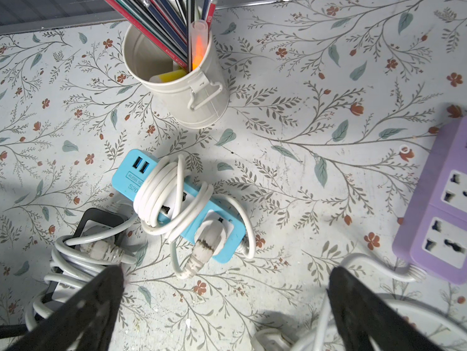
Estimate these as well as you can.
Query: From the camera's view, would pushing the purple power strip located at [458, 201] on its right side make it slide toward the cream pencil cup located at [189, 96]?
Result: yes
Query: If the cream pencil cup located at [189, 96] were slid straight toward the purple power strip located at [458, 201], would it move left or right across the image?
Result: right
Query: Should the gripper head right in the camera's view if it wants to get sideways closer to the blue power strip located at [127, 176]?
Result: no
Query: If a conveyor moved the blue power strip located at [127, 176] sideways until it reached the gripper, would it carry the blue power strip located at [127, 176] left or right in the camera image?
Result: right
